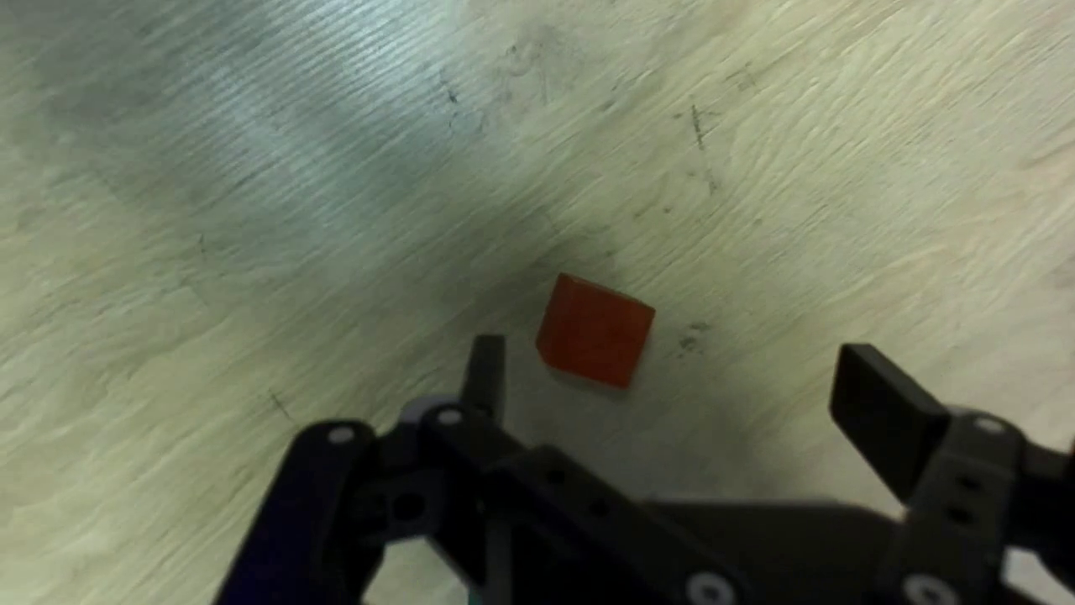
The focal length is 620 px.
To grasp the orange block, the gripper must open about 2 in.
